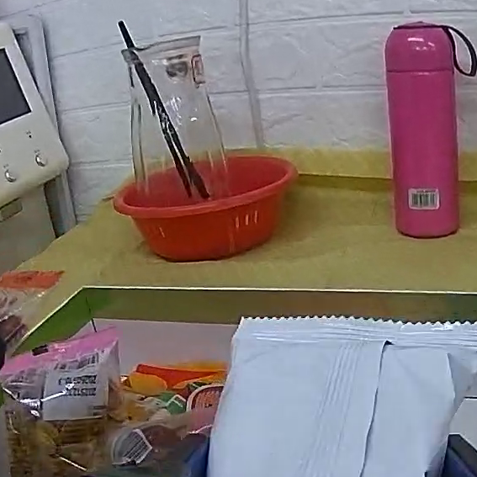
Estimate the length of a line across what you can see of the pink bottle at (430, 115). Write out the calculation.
True span ≈ 20.0 cm
Edges: (430, 23), (430, 236)
Span in pixels = 236 - 23 = 213 px
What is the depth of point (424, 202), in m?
0.579
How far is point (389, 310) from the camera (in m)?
0.337
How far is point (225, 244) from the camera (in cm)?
58.2
